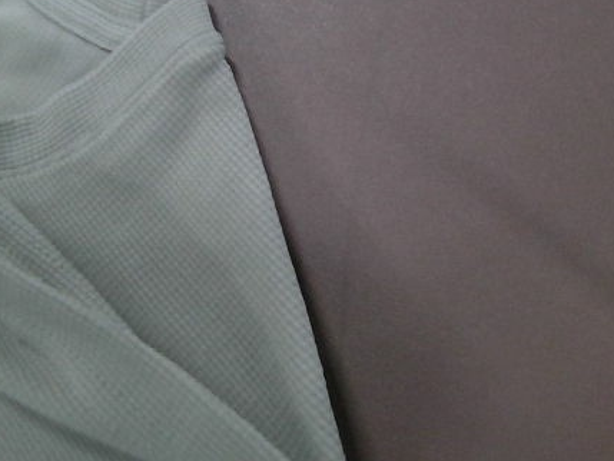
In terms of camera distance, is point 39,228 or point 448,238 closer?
point 448,238

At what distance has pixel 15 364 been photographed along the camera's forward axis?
203 mm

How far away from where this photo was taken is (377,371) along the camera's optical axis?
0.187 metres

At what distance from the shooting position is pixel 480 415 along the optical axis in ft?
0.592

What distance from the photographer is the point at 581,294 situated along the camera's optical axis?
0.179m

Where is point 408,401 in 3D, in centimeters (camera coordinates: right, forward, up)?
(2.8, 18.4, -4.7)

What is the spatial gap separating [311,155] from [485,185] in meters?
0.051

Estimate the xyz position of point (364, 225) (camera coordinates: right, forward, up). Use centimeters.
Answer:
(1.7, 19.2, 0.1)

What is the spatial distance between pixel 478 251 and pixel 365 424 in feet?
0.188

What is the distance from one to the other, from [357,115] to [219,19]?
0.056 metres

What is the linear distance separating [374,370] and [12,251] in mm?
117

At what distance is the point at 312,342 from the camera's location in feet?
0.607

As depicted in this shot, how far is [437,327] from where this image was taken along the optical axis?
0.607 feet

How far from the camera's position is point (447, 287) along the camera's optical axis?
186mm

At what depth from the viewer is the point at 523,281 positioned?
183 mm

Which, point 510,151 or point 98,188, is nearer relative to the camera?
point 510,151

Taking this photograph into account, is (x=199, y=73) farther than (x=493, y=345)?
Yes

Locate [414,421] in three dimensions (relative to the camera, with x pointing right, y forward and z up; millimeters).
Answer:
(29, 183, -52)

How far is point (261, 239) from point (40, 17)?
11.1 cm

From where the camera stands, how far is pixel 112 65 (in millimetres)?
212

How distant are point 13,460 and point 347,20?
0.555 feet
